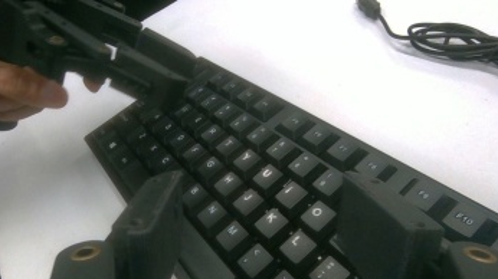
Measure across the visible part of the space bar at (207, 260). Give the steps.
True size: about 1.7 cm
Endpoints: (189, 274), (217, 253)
Size in the image = sqrt((217 - 189)^2 + (274 - 253)^2) = 35 px
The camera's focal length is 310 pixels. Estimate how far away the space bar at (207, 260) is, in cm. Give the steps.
Depth = focal length * true size / size in the image = 310 * 1.7 / 35 = 15.1 cm
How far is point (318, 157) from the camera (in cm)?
18.1
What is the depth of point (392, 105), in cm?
21.8
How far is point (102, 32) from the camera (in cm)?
20.5
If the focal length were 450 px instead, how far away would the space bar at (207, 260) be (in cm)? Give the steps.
Depth = focal length * true size / size in the image = 450 * 1.7 / 35 = 21.9 cm
